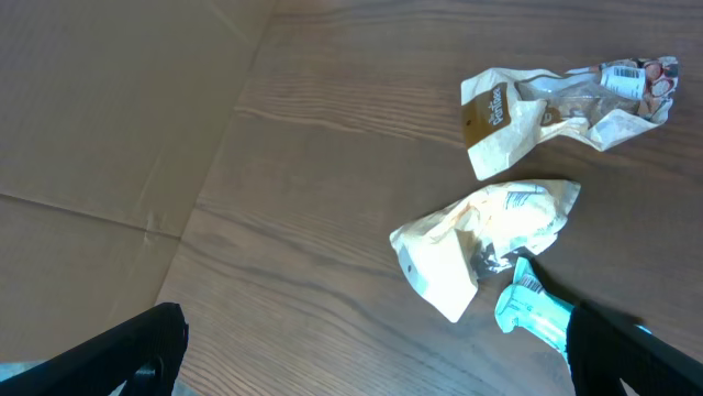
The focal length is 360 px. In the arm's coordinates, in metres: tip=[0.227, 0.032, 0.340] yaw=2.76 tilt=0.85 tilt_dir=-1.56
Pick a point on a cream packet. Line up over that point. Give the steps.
Cream packet: at (597, 105)
Spot straight below the gripper: (475, 317)
Gap right in the image ≈ 0.144 m
Gap up in the image ≈ 0.211 m
Image right, in the arm's axes = (cos(yaw), sin(yaw)) = (cos(2.76), sin(2.76)) = (-0.928, 0.372)
Image up, in the arm's axes = (-sin(yaw), cos(yaw)) = (-0.372, -0.928)
Move = gap right × image right + gap up × image up = 0.144 × (-0.928, 0.372) + 0.211 × (-0.372, -0.928) = (-0.212, -0.142) m
Goal = tip + move = (0.227, 0.032) + (-0.212, -0.142) = (0.015, -0.110) m
Length of the move = √((-0.212)² + (-0.142)²) = 0.255 m
Already lined up (within 0.02 m)? 0.255 ≥ 0.02, so no
